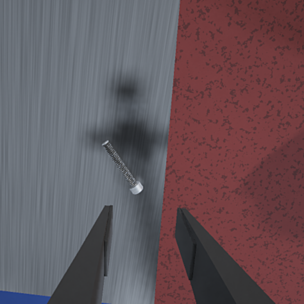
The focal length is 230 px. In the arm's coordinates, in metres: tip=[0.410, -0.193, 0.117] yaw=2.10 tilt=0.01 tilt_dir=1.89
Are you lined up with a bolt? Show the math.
Bolt: pixel (123, 169)
Spot straight below the gripper: (138, 175)
Error right in the picture ≈ -0.012 m
Error up in the picture ≈ 0.008 m
Picture right, in the arm's axes = (cos(yaw), sin(yaw)) = (cos(2.10), sin(2.10)) = (-0.505, 0.863)
Picture up, in the arm's axes = (-sin(yaw), cos(yaw)) = (-0.863, -0.505)
Move = error right × picture right + error up × picture up = -0.012 × (-0.505, 0.863) + 0.008 × (-0.863, -0.505) = (-0.001, -0.014) m
New position = tip + move = (0.410, -0.193) + (-0.001, -0.014) = (0.409, -0.207) m
Length of the move = √((-0.001)² + (-0.014)²) = 0.014 m
Lined up (within 0.02 m)? 0.014 < 0.02, so yes
